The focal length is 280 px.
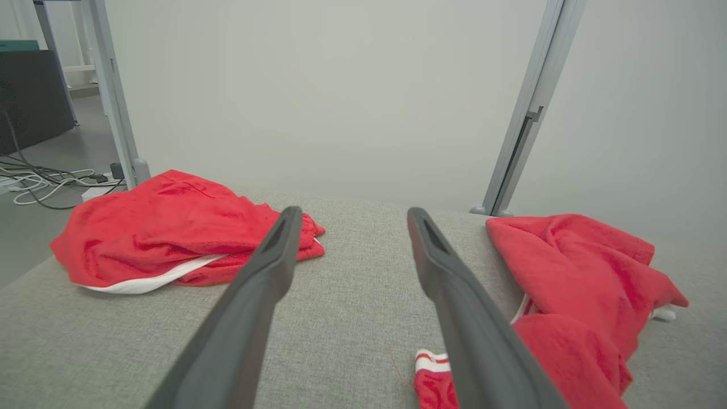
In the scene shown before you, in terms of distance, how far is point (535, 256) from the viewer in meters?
0.241

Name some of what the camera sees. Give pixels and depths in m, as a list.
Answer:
- garment (579, 272): 0.216 m

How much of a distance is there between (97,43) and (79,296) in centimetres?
78.5

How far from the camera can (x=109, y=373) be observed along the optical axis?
176 mm

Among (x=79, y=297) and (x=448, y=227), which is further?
(x=448, y=227)

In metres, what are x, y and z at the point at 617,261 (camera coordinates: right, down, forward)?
(0.230, 0.057, 0.243)

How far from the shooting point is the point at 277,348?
20.1cm

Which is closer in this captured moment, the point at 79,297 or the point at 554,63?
the point at 79,297

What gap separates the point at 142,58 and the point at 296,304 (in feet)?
2.505

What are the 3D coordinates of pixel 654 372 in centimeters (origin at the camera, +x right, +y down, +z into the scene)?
(22.8, 13.7, 20.2)

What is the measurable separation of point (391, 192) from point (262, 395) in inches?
23.07

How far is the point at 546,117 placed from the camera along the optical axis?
60.0 centimetres

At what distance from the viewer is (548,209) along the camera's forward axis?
0.689 metres

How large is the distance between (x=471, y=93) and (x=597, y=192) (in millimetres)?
399

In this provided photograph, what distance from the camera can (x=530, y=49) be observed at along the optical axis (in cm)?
54.7

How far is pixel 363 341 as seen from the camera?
210mm

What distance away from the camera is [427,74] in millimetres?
593
